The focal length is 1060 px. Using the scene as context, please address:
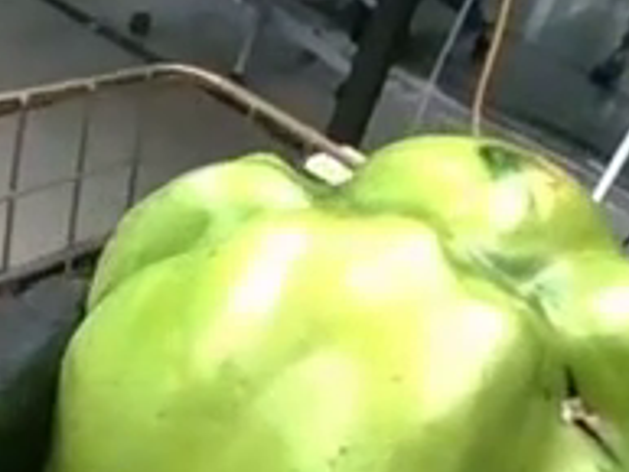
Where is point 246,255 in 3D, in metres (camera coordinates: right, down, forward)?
(-0.005, 0.001, 0.081)

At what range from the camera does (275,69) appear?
291.7cm

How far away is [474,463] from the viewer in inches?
2.85

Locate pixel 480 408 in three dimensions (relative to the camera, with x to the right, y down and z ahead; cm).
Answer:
(1.1, 1.2, 7.3)

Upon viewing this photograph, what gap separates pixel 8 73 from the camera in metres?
2.472

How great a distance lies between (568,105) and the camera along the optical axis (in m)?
3.254

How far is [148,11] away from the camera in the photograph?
3059 mm

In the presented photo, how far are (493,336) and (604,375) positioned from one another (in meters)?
0.011

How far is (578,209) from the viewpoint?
0.296 ft

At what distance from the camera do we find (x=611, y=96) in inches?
133.64

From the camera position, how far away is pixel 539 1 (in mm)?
3465

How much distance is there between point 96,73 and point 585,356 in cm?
264.1

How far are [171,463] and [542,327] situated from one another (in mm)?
29

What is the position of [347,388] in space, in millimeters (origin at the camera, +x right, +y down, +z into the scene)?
(2, 10, 74)

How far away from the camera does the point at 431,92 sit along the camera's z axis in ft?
9.391
